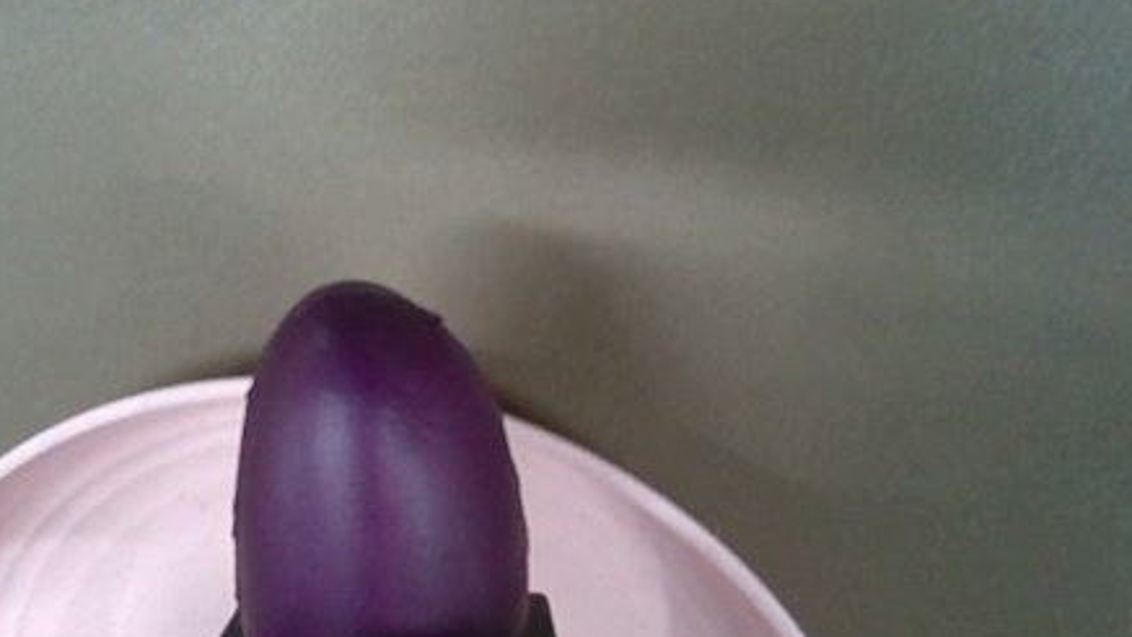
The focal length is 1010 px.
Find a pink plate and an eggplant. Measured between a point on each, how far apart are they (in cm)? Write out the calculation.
Pink plate: at (71, 583), depth ~ 20.0 cm
Eggplant: at (382, 537), depth ~ 11.4 cm
Offset in the image plane ~ 7.5 cm
Depth offset = 20.0 - 11.4 = 8.6 cm
Straight-line distance = sqrt(offset in the image plane**2 + depth offset**2) = sqrt(7.5**2 + 8.6**2) = 11.4 cm
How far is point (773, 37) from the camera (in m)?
0.16
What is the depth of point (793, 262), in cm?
17.4
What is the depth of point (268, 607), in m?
0.12
